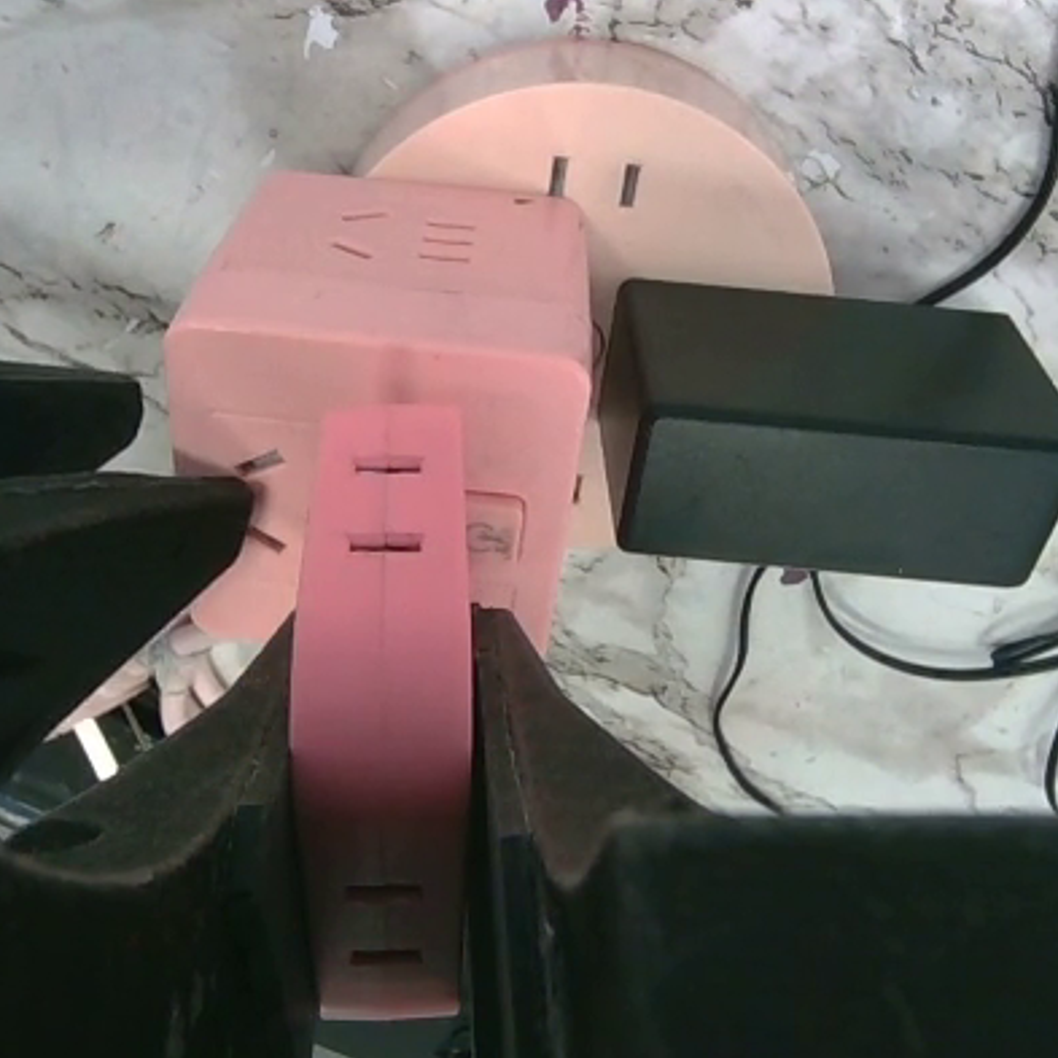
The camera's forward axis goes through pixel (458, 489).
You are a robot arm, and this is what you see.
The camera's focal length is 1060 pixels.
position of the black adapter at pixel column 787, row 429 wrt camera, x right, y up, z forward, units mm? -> 51, 9, 163
